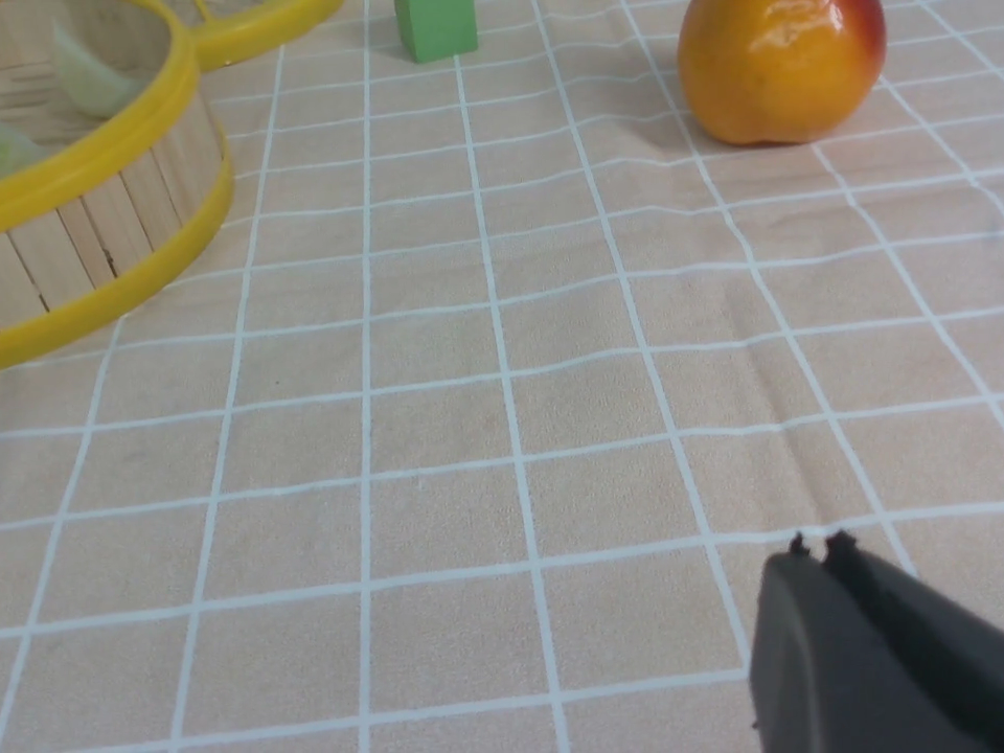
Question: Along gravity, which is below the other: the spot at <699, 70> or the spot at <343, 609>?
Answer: The spot at <343, 609>

